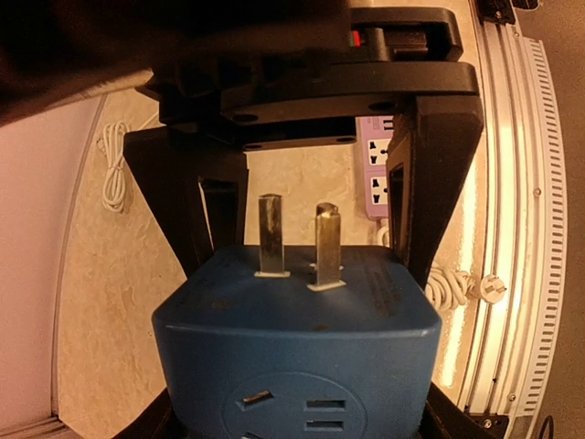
nearer the camera, the surface at (170, 150) or the surface at (15, 217) - The surface at (170, 150)
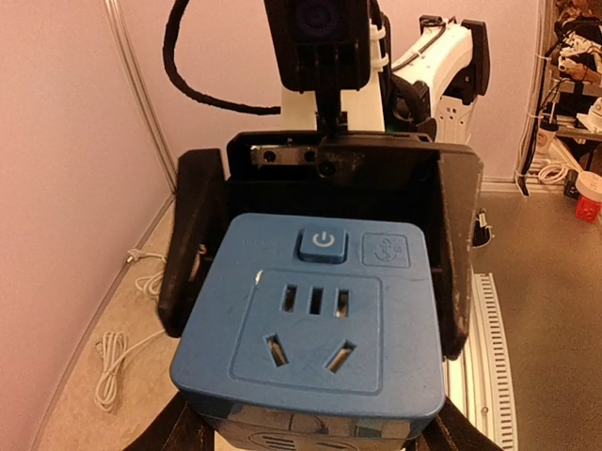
nearer the camera, the surface at (91, 116) or the surface at (108, 373) - The surface at (108, 373)
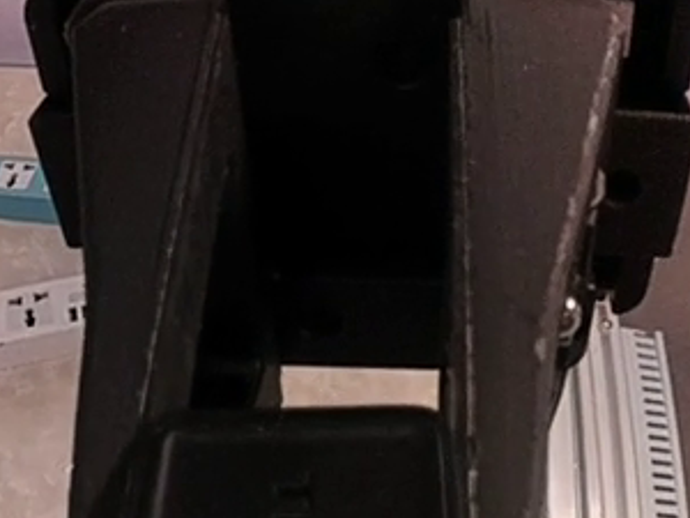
nearer the camera, the surface at (426, 21) or the surface at (155, 332) - The surface at (155, 332)
